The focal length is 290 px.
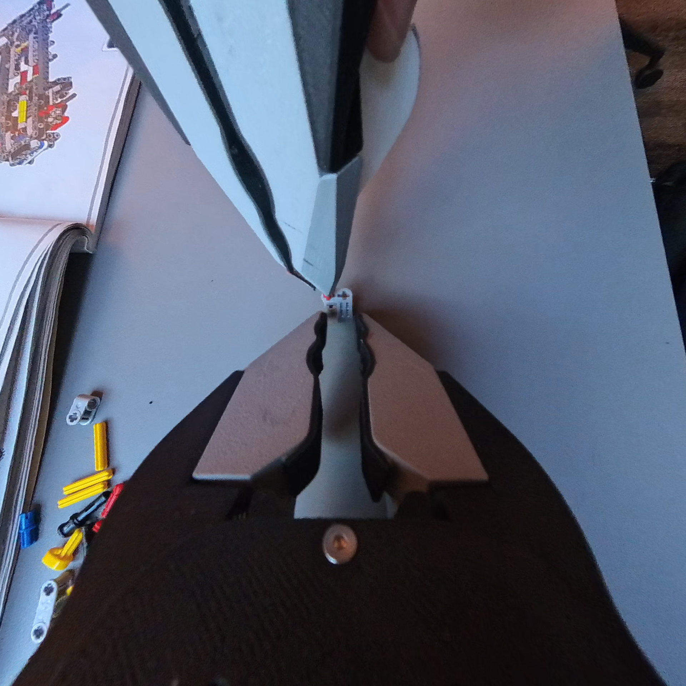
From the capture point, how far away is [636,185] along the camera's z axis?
0.523ft

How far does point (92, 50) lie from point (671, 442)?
1.400 ft

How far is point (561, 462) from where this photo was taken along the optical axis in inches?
5.22

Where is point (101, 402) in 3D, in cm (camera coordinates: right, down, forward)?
(-13.0, 3.2, 15.5)

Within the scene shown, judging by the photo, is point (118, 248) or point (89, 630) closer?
point (89, 630)

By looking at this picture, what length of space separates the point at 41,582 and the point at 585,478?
259 mm

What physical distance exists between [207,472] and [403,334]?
0.368 feet

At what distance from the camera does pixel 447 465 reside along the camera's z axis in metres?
0.067

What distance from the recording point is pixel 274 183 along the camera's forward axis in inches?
3.14

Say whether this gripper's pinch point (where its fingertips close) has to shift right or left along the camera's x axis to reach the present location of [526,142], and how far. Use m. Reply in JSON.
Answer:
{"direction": "right", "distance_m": 0.109}

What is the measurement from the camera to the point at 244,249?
0.556ft

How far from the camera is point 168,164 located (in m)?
0.187

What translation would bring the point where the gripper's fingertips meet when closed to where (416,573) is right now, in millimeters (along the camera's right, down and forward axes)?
(12, 52, -106)

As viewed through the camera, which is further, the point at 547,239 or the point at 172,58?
the point at 547,239

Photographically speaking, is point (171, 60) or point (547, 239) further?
point (547, 239)

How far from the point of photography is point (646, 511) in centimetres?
12.6

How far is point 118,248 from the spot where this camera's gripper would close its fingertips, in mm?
146

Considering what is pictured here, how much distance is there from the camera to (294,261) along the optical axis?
4.09 inches

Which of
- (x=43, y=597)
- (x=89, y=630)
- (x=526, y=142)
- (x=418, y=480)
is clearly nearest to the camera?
(x=89, y=630)

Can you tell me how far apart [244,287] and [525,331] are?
0.153 metres

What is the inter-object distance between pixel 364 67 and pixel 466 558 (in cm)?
10.4

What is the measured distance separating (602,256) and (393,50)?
0.153 meters

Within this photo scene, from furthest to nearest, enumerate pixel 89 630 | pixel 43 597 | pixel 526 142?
1. pixel 526 142
2. pixel 43 597
3. pixel 89 630

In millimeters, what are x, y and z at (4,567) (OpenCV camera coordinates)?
(-162, 107, 138)

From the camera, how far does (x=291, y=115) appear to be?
0.199ft

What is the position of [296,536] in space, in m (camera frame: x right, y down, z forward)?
(-0.008, 0.034, 0.051)

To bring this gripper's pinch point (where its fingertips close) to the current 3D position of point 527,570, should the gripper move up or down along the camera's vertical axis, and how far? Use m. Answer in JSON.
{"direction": "down", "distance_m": 0.052}
